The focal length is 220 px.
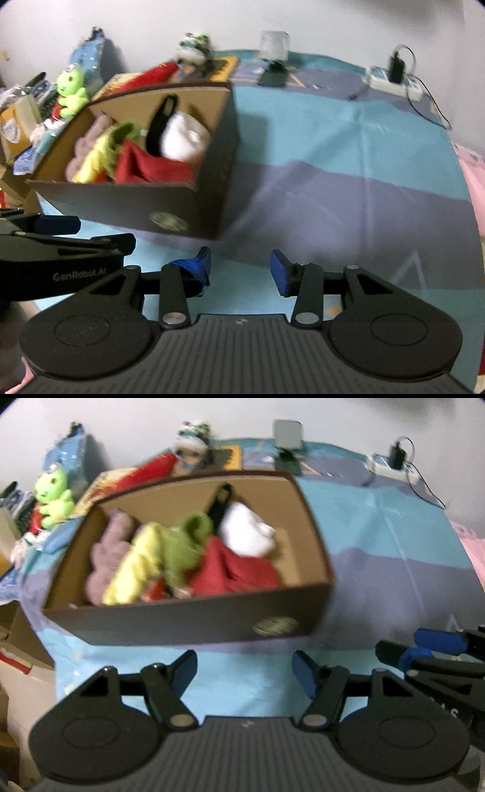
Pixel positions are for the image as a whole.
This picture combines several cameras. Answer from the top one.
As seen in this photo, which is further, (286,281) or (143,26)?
(143,26)

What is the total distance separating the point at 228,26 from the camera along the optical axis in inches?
20.80

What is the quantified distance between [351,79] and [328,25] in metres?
0.169

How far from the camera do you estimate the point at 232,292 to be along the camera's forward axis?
0.240m

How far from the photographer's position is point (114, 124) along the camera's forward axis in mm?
395

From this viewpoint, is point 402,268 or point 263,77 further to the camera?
point 263,77

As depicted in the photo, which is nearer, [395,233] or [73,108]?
[395,233]

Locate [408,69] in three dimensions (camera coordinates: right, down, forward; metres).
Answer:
(0.489, -0.374, 0.446)

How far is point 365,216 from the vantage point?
0.278 m

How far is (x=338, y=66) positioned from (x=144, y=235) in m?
0.645

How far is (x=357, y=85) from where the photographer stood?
0.485 m

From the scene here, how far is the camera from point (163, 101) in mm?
313

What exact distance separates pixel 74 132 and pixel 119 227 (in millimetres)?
228

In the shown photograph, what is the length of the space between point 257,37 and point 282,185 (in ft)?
1.666

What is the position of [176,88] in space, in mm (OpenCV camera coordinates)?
(-110, -183, 337)

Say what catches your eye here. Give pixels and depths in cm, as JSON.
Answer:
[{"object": "brown cardboard box", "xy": [121, 206], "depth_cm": 24.2}, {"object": "charger", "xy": [394, 76], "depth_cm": 41.6}, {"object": "red cloth", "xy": [145, 169], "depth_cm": 25.2}, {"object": "green frog plush", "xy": [71, 90], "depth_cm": 52.4}, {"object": "small lamp", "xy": [273, 51], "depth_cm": 47.0}]

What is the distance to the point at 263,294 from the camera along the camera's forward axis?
0.236m

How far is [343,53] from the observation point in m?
0.502
